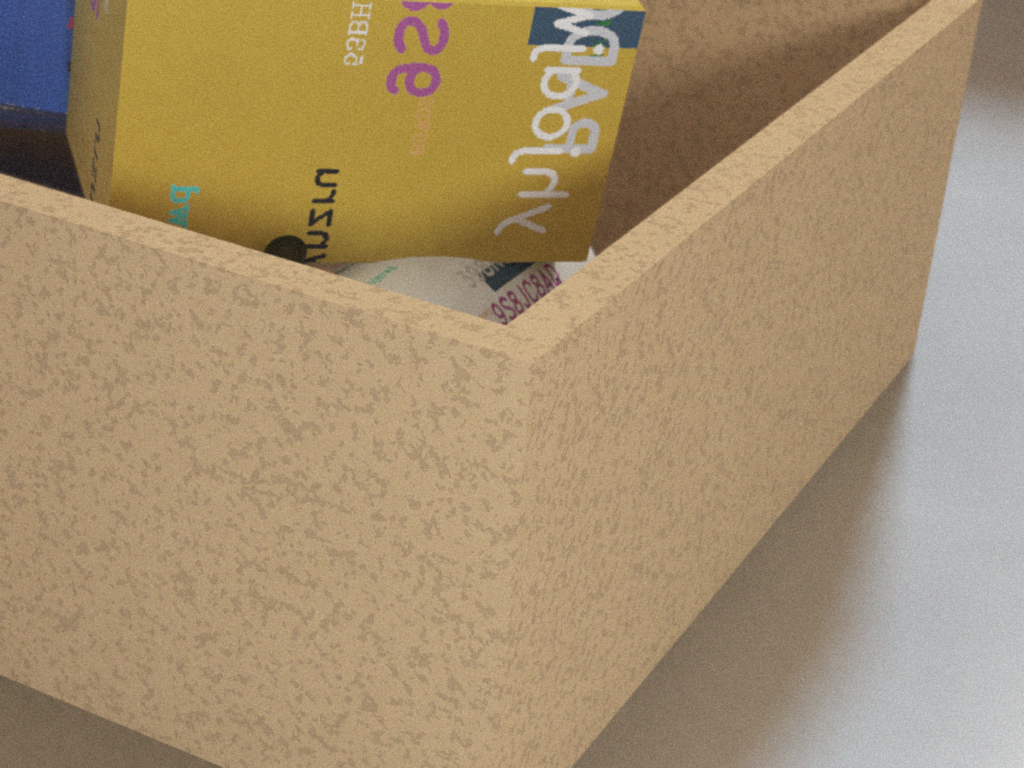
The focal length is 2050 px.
**Question:** please estimate depth for point (602, 266)
Give it in millimetres. Format: JSON
**Answer:** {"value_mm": 415}

**Question:** Estimate the camera's range to point (515, 103). Give it in millimetres. Format: JSON
**Answer:** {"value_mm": 519}

**Question:** How much further from the lens than point (135, 545) is point (186, 205), in millimetres? Format: JSON
**Answer:** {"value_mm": 67}

**Question:** how about point (468, 186), is it farther than 200 millimetres from the camera
Format: JSON
**Answer:** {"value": true}

**Question:** What's the distance from my viewpoint to point (404, 630), in millimetres? Format: JSON
**Answer:** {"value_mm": 413}

